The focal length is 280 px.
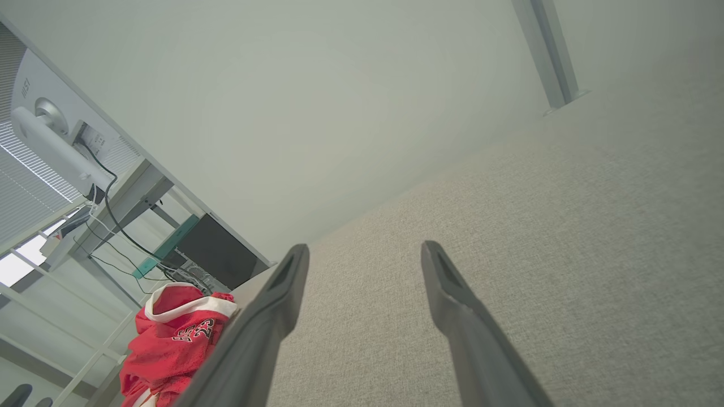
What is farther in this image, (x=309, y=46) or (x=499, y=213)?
(x=309, y=46)

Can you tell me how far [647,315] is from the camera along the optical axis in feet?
0.469

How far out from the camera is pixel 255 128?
2.367 ft

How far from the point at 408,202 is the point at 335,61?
1.337 ft

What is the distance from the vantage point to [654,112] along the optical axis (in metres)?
0.243

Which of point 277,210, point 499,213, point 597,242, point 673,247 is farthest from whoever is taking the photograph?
point 277,210

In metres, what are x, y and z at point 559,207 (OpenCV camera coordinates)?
(0.165, -0.015, 0.229)

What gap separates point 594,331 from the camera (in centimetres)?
15.3

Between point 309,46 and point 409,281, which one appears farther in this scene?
point 309,46

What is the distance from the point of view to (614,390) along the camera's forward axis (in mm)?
131

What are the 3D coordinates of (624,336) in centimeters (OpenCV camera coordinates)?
(14.1, 5.9, 14.3)

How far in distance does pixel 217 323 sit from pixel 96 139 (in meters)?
0.977

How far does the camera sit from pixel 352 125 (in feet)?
2.252

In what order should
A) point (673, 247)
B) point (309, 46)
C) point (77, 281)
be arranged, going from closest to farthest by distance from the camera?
point (673, 247) → point (309, 46) → point (77, 281)

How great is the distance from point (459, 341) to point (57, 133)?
4.715 feet

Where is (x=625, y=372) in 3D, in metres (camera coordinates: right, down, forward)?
(0.133, 0.074, 0.133)

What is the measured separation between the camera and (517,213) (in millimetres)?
254

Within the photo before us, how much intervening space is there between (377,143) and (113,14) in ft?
2.200

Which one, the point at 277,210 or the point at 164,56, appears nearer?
the point at 164,56

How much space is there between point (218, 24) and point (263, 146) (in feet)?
0.908

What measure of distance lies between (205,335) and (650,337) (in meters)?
0.484

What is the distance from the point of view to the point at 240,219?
90.0 cm

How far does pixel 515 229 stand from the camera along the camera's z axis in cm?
24.0
